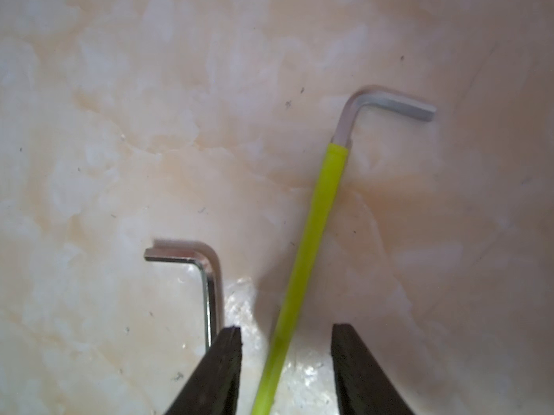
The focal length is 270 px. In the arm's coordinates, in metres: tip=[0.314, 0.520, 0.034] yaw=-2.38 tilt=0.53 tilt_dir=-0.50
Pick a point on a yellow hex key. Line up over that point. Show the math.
Yellow hex key: pixel (315, 213)
Going straight down, the gripper lands at: (286, 335)
Offset right in the image ≈ 0.010 m
Offset up in the image ≈ 0.046 m
Image right, in the arm's axes = (cos(yaw), sin(yaw)) = (cos(-2.38), sin(-2.38)) = (-0.724, -0.690)
Image up, in the arm's axes = (-sin(yaw), cos(yaw)) = (0.690, -0.724)
Move = offset right × image right + offset up × image up = 0.010 × (-0.724, -0.690) + 0.046 × (0.690, -0.724) = (0.024, -0.040) m
New position = tip + move = (0.314, 0.520) + (0.024, -0.040) = (0.338, 0.480) m
Length of the move = √(0.024² + (-0.040)²) = 0.047 m
Lined up before moving (within 0.02 m)? 0.047 ≥ 0.02, so no
